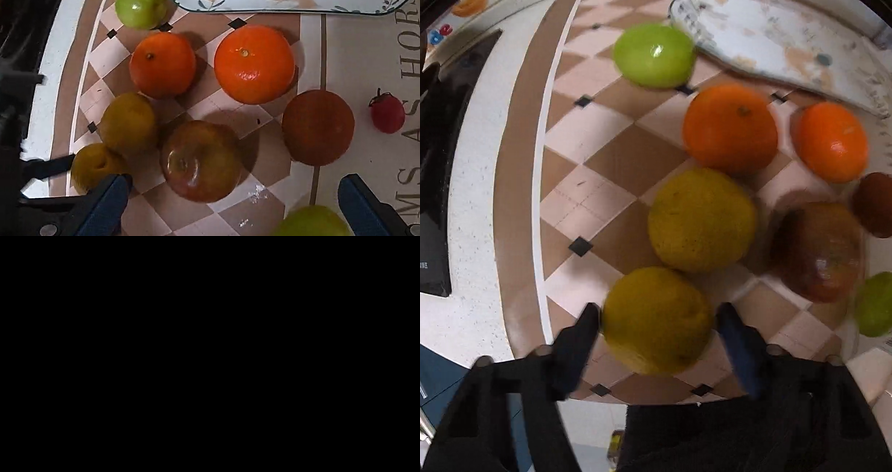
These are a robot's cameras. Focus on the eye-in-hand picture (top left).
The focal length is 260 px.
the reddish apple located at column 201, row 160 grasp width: 2.3 in
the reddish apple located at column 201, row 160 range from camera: 6.3 in
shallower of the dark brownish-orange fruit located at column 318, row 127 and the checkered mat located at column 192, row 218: the dark brownish-orange fruit
